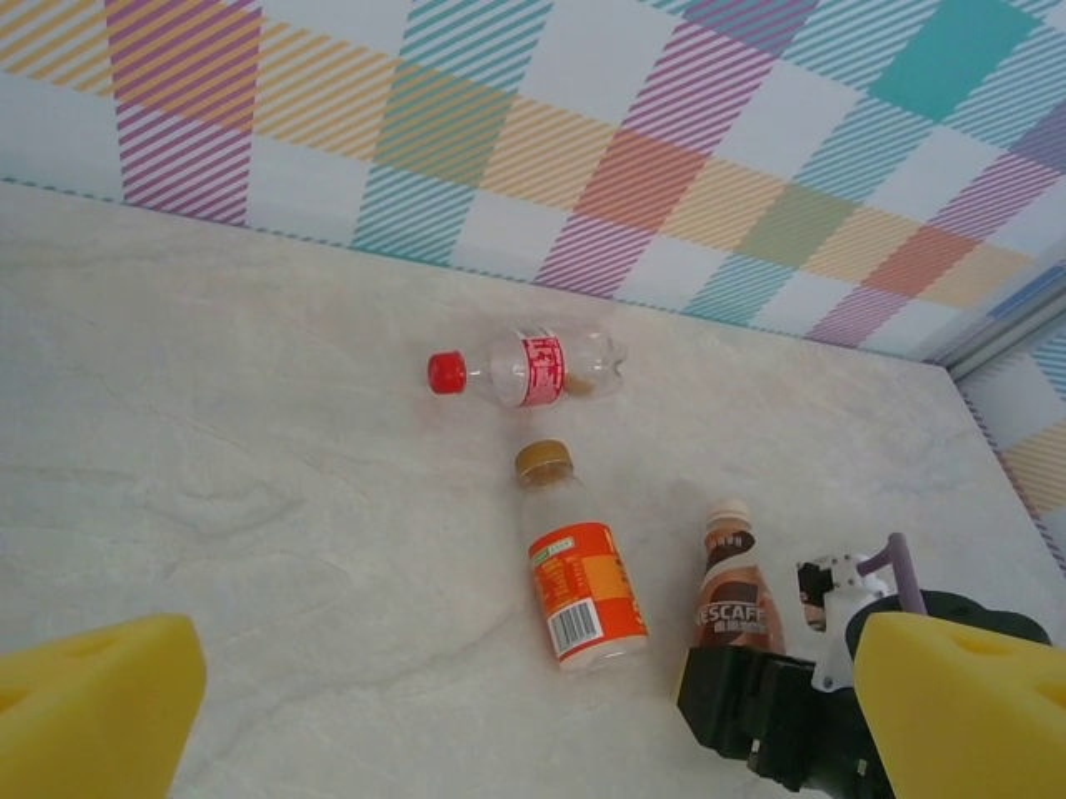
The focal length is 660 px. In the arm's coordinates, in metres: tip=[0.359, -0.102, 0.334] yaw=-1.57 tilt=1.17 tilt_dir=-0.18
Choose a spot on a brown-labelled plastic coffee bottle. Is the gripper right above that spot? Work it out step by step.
Brown-labelled plastic coffee bottle: at (738, 593)
Going straight down, the gripper lands: below the picture
Offset right in the picture: about 0.259 m
Offset up in the picture: about 0.143 m
Picture right, in the arm's axes = (cos(yaw), sin(yaw)) = (cos(-1.57), sin(-1.57)) = (0.001, -1.000)
Picture up, in the arm's axes = (-sin(yaw), cos(yaw)) = (1.000, 0.001)
Move = offset right * picture right + offset up * picture up = 0.259 * (0.001, -1.000) + 0.143 * (1.000, 0.001) = (0.143, -0.259) m
Target = tip + move = (0.359, -0.102) + (0.143, -0.259) = (0.502, -0.361) m
Distance to move = sqrt(0.143^2 + (-0.259)^2) = 0.296 m
Lined up (within 0.02 m)? 0.296 >= 0.02, so no
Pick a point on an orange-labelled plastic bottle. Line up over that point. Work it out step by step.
Orange-labelled plastic bottle: at (578, 583)
Going straight down, the gripper lands: below the picture
Offset right in the picture: about 0.142 m
Offset up in the picture: about 0.133 m
Picture right, in the arm's axes = (cos(yaw), sin(yaw)) = (cos(-1.57), sin(-1.57)) = (0.001, -1.000)
Picture up, in the arm's axes = (-sin(yaw), cos(yaw)) = (1.000, 0.001)
Move = offset right * picture right + offset up * picture up = 0.142 * (0.001, -1.000) + 0.133 * (1.000, 0.001) = (0.133, -0.142) m
Target = tip + move = (0.359, -0.102) + (0.133, -0.142) = (0.492, -0.244) m
Distance to move = sqrt(0.133^2 + (-0.142)^2) = 0.195 m
Lined up before moving (within 0.02 m)? 0.195 >= 0.02, so no
